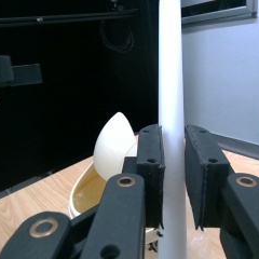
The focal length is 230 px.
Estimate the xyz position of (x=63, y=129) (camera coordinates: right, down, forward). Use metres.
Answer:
(-0.394, -0.003, 1.458)

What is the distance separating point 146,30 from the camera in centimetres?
168.4

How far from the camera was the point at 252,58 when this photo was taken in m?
1.384

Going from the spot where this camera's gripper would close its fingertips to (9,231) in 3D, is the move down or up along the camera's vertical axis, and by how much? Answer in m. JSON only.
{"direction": "down", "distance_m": 0.185}

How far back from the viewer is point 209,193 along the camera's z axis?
0.073 metres

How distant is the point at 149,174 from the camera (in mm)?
72

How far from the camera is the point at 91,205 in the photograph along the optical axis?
1.001ft

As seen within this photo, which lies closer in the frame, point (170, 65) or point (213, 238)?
point (170, 65)

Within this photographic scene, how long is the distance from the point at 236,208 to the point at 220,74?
5.618ft

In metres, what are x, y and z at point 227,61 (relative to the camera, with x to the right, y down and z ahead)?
(0.663, -0.464, 1.526)

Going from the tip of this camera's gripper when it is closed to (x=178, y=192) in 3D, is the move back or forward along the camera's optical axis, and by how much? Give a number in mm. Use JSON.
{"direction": "back", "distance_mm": 18}

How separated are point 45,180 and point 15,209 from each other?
0.105 m

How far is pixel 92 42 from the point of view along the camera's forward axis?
1485 mm

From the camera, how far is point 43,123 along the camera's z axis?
1387 mm

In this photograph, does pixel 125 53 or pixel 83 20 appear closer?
pixel 83 20

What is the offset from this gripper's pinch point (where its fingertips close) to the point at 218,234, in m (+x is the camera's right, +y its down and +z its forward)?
(0.119, 0.156, 0.240)

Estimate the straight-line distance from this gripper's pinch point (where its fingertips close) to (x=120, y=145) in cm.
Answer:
11.2

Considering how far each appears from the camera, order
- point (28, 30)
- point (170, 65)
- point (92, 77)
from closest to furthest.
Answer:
point (170, 65) < point (28, 30) < point (92, 77)

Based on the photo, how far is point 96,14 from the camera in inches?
57.20

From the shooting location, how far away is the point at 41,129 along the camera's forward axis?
1387mm

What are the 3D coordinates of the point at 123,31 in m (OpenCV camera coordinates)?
(-0.035, -0.660, 1.593)

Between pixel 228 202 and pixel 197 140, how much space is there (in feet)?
0.090

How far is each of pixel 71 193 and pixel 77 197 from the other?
15 millimetres

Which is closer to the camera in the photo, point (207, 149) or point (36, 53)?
point (207, 149)

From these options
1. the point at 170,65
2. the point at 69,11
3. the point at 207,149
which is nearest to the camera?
the point at 207,149
